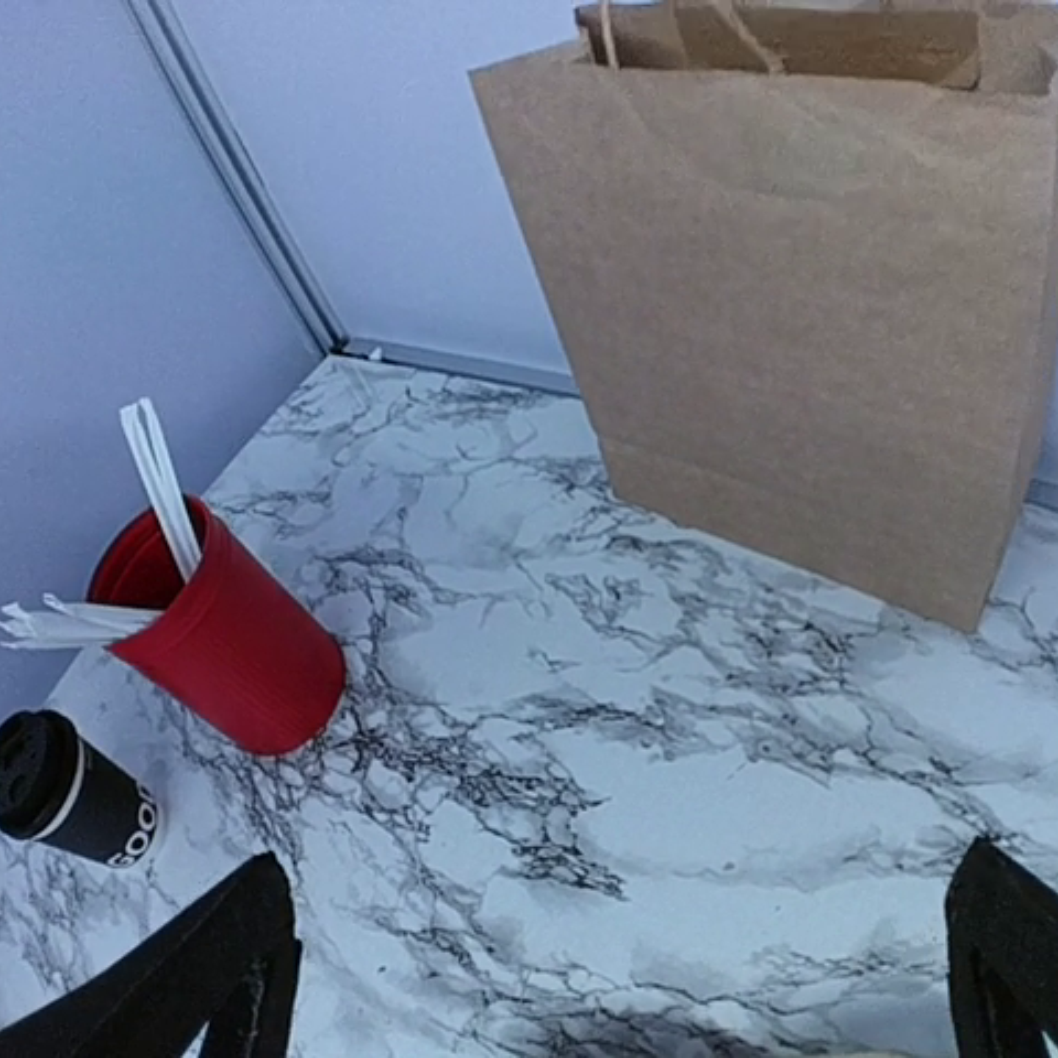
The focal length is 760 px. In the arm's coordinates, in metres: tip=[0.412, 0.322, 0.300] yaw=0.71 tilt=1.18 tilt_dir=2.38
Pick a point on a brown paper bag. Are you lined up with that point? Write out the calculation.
Brown paper bag: at (805, 274)
Where the gripper would land if it went straight down: (759, 1019)
Gap right in the picture ≈ 0.063 m
Gap up in the picture ≈ 0.235 m
Picture right, in the arm's axes = (cos(yaw), sin(yaw)) = (cos(0.71), sin(0.71)) = (0.758, 0.652)
Picture up, in the arm's axes = (-sin(yaw), cos(yaw)) = (-0.652, 0.758)
Move = gap right · picture right + gap up · picture up = 0.063 · (0.758, 0.652) + 0.235 · (-0.652, 0.758) = (-0.105, 0.219) m
Goal = tip + move = (0.412, 0.322) + (-0.105, 0.219) = (0.307, 0.541) m
Length of the move = √((-0.105)² + 0.219²) = 0.243 m
Lined up (within 0.02 m)? 0.243 ≥ 0.02, so no
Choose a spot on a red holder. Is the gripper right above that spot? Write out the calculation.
Red holder: at (232, 649)
Where the gripper would land if it went straight down: (759, 1019)
Gap right in the picture ≈ -0.269 m
Gap up in the picture ≈ 0.186 m
Picture right, in the arm's axes = (cos(yaw), sin(yaw)) = (cos(0.71), sin(0.71)) = (0.758, 0.652)
Picture up, in the arm's axes = (-sin(yaw), cos(yaw)) = (-0.652, 0.758)
Move = gap right · picture right + gap up · picture up = -0.269 · (0.758, 0.652) + 0.186 · (-0.652, 0.758) = (-0.325, -0.034) m
Goal = tip + move = (0.412, 0.322) + (-0.325, -0.034) = (0.087, 0.288) m
Length of the move = √((-0.325)² + (-0.034)²) = 0.327 m
Lined up (within 0.02 m)? 0.327 ≥ 0.02, so no
